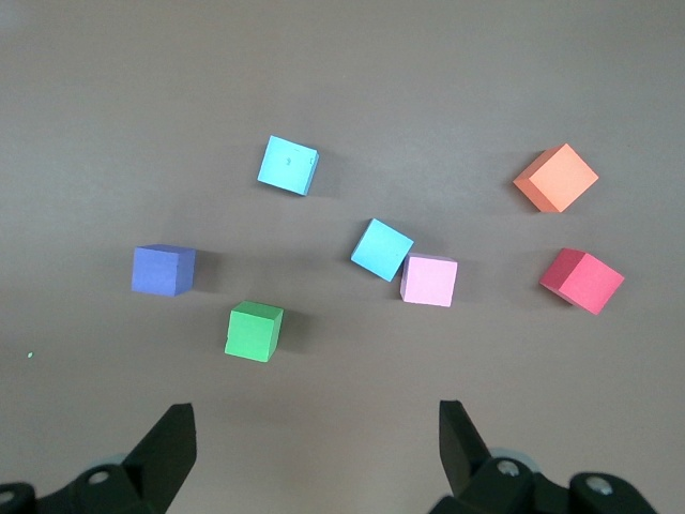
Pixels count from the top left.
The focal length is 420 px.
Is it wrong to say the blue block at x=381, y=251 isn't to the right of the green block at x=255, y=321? Yes
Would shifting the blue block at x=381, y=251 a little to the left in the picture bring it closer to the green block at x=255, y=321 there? Yes
